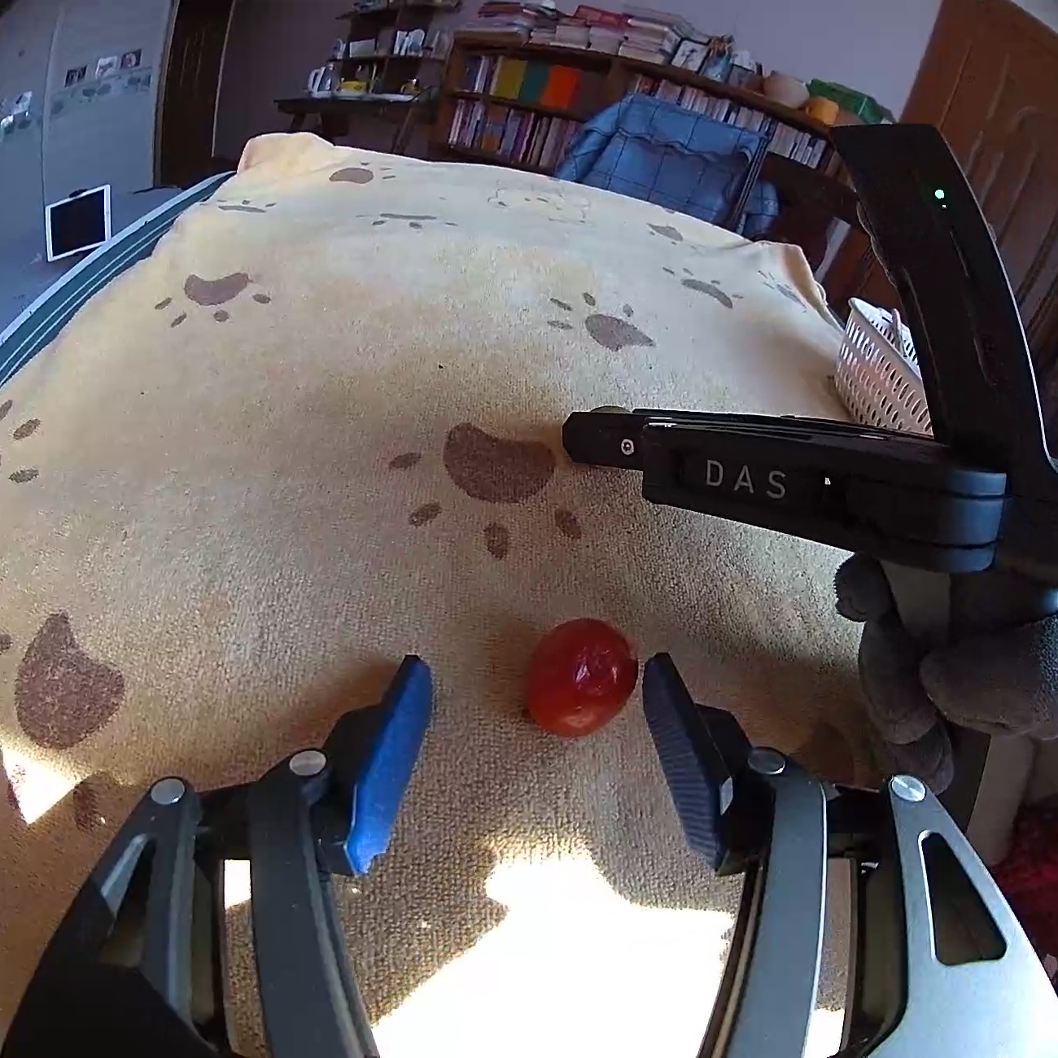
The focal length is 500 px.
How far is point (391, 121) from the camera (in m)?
1.511
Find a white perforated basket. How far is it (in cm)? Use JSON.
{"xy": [880, 365], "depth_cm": 25.7}
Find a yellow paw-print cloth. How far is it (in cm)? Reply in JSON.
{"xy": [347, 390], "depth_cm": 18.9}
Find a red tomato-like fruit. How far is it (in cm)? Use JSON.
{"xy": [581, 688], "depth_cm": 11.2}
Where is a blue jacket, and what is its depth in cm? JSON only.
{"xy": [665, 162], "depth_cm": 109.3}
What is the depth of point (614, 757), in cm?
12.6
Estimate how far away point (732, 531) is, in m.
0.198
